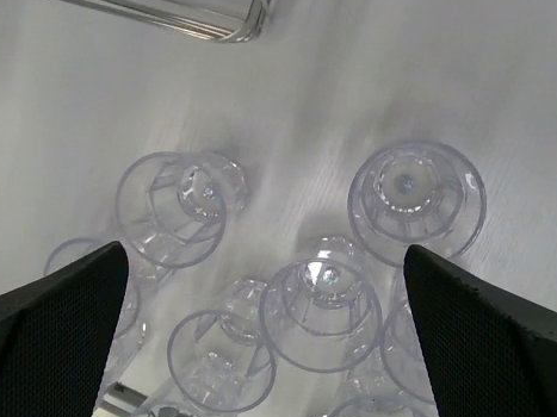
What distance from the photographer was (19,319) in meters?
0.086

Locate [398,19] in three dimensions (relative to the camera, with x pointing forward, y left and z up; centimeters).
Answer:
(35.3, -9.2, 14.4)

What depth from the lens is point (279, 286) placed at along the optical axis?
16.36 inches

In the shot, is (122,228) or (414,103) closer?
(414,103)

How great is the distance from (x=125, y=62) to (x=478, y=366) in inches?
15.26

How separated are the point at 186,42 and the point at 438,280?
0.335 meters

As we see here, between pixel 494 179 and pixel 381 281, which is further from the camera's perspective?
pixel 381 281

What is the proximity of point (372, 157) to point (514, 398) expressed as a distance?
30.6 cm

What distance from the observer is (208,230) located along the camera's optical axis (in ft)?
1.377

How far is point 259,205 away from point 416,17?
19.5cm

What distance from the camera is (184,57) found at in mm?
392

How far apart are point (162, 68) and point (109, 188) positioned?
0.403 feet

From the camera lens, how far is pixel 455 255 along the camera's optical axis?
1.219 feet

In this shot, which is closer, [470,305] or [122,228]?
[470,305]

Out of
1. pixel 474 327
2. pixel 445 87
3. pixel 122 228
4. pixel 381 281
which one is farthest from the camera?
pixel 122 228

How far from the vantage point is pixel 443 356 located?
117 mm

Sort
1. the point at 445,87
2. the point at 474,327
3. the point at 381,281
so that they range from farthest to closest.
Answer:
the point at 381,281, the point at 445,87, the point at 474,327

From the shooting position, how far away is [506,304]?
0.096m

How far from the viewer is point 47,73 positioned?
42.0 cm

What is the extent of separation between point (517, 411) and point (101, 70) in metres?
0.414

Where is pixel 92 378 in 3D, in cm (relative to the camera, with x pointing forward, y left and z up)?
(12.1, 4.8, -4.4)

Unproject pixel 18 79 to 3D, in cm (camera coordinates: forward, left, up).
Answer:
(42.7, 24.4, 12.1)

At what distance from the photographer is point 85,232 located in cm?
44.7
